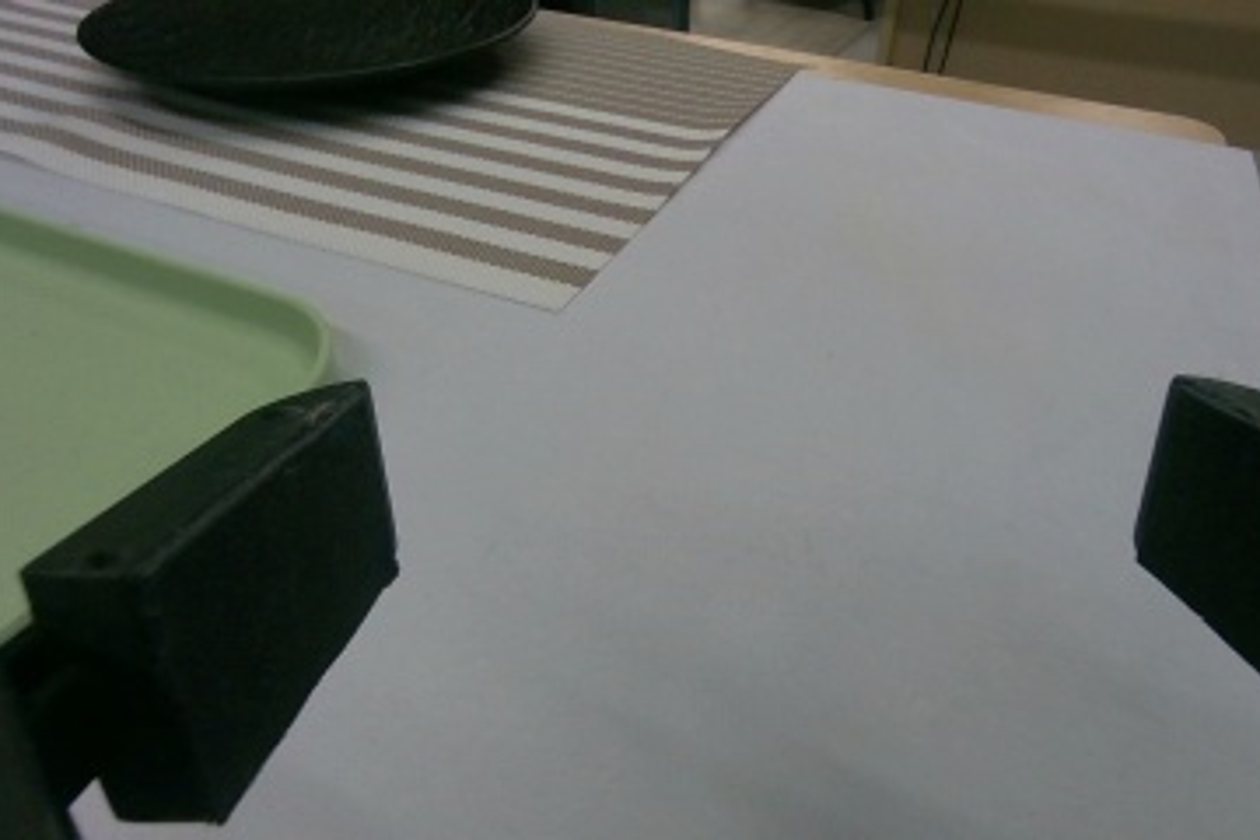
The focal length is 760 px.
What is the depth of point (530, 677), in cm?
14.4
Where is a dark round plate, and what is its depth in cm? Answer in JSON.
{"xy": [208, 43], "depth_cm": 37.2}
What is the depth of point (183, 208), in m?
0.27
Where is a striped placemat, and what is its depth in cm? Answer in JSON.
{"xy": [484, 183], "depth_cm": 29.3}
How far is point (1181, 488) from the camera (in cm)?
8.5
